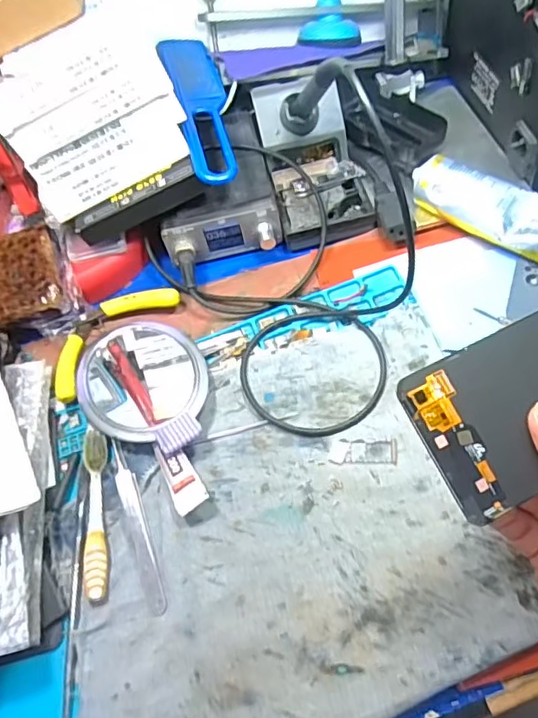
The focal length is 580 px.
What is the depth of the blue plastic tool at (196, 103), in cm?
44.9
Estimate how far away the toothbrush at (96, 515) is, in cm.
34.1
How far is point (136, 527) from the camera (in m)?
0.34
